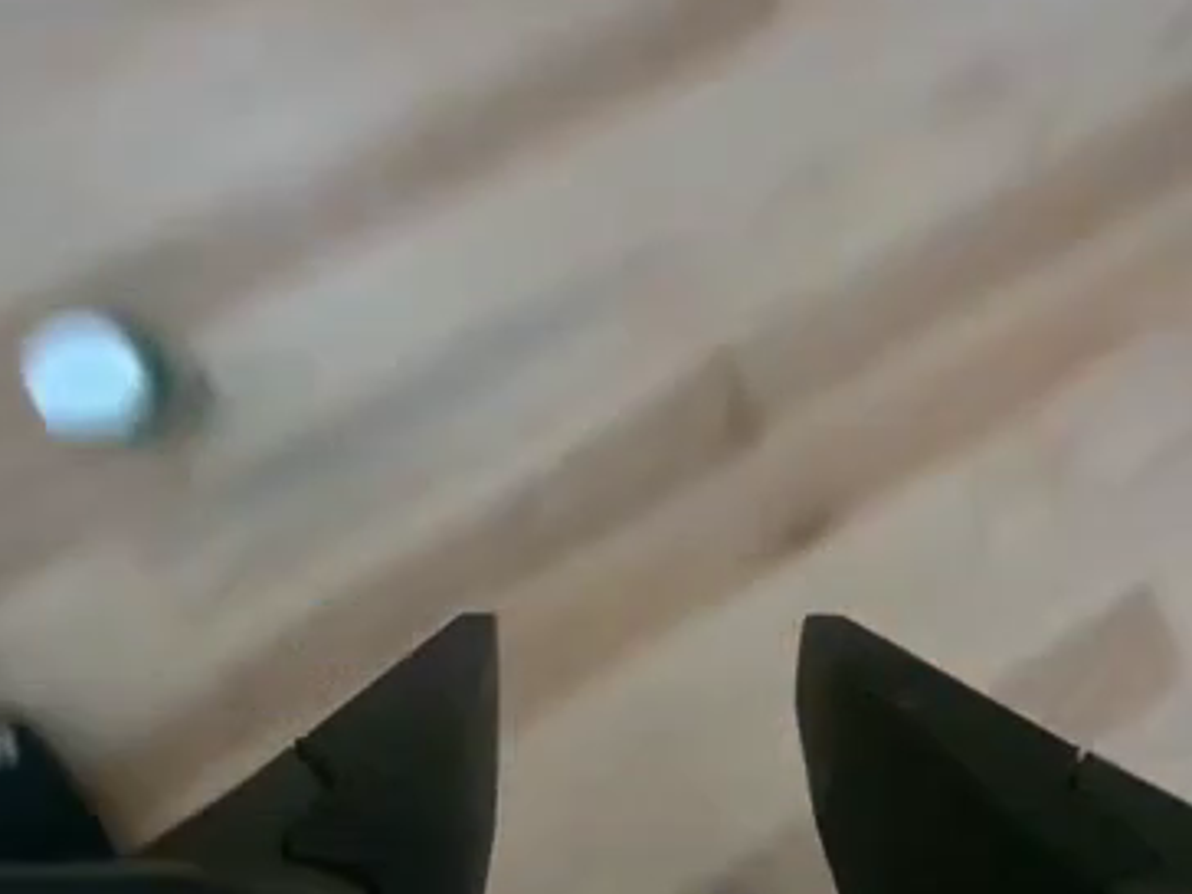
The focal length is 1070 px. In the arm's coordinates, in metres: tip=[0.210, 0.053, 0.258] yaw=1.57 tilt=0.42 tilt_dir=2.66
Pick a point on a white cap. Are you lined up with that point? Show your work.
White cap: pixel (93, 381)
Going straight down, the gripper lands at: (454, 545)
Error right in the picture ≈ -0.095 m
Error up in the picture ≈ 0.046 m
Picture right, in the arm's axes = (cos(yaw), sin(yaw)) = (cos(1.57), sin(1.57)) = (0.001, 1.000)
Picture up, in the arm's axes = (-sin(yaw), cos(yaw)) = (-1.000, 0.001)
Move = error right × picture right + error up × picture up = -0.095 × (0.001, 1.000) + 0.046 × (-1.000, 0.001) = (-0.046, -0.095) m
Target = tip + move = (0.210, 0.053) + (-0.046, -0.095) = (0.164, -0.042) m
Length of the move = √((-0.046)² + (-0.095)²) = 0.106 m
Lined up (within 0.02 m)? 0.106 ≥ 0.02, so no
